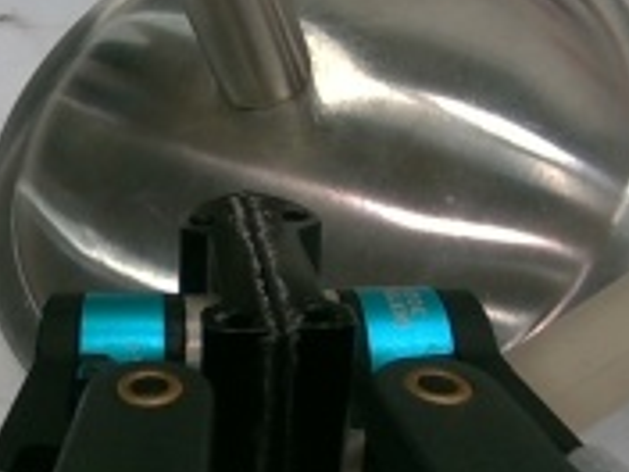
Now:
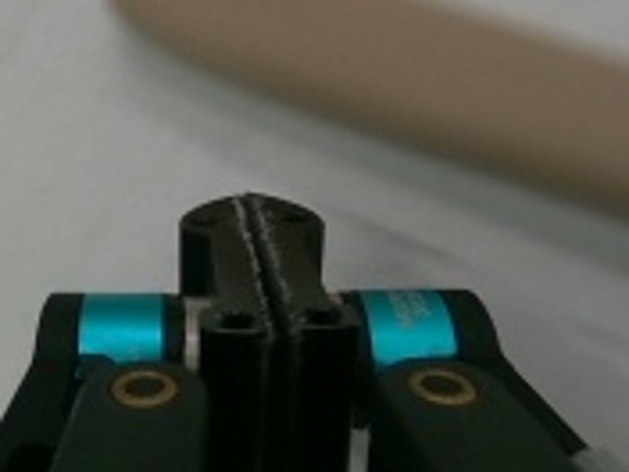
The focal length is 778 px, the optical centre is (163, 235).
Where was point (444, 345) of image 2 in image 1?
on the gripper
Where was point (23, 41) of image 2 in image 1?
out of view
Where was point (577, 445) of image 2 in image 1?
on the gripper
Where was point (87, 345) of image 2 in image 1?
on the gripper
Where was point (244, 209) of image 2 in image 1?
on the gripper
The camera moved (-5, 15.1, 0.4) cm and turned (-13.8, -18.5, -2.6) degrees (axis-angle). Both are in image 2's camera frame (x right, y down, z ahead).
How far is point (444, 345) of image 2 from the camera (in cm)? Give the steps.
Match in image 1: it moves with the camera, so can't triangulate
Depth by eye ≈ 7.8 cm
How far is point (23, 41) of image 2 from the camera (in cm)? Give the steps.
Match in image 1: out of view, so can't triangulate
Depth by eye ≈ 18.8 cm
